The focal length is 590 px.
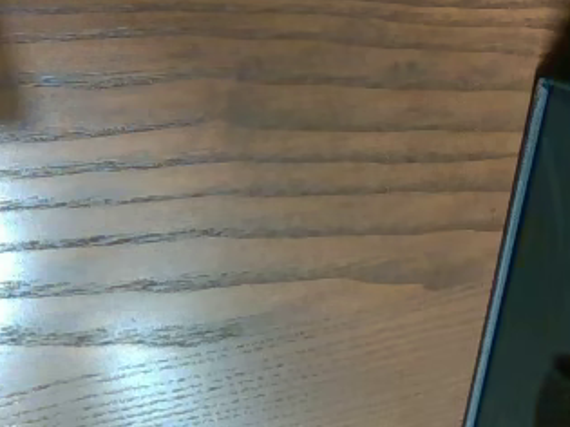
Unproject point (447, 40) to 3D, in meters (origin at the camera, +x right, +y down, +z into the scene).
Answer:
(0.045, -0.048, 0.164)

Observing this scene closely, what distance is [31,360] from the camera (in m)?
0.160

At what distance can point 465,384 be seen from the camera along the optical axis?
23.8 cm

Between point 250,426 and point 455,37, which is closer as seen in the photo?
point 455,37

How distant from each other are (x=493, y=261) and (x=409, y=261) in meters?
0.035

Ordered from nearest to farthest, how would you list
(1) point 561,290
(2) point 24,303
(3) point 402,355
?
1. (2) point 24,303
2. (1) point 561,290
3. (3) point 402,355

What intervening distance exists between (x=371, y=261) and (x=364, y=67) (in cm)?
6.4

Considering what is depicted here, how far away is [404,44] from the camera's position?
0.159 meters

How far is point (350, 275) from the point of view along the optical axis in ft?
0.622

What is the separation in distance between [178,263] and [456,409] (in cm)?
14.1

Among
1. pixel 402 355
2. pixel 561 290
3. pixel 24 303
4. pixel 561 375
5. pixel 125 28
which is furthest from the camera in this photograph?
pixel 402 355

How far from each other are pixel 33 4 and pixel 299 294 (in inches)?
4.38

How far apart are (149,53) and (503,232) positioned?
0.446 feet

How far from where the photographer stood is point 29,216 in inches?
5.57

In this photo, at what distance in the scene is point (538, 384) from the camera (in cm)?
20.6

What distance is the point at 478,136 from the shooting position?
7.23 inches

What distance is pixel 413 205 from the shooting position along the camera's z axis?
18.6 centimetres

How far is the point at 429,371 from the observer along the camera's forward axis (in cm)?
22.6

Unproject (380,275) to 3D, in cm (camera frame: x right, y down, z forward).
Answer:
(3.1, 2.0, 19.5)

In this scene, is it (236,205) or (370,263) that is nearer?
(236,205)

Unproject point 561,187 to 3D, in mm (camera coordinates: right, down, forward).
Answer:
(83, -8, 179)

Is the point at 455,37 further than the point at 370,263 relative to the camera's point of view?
No
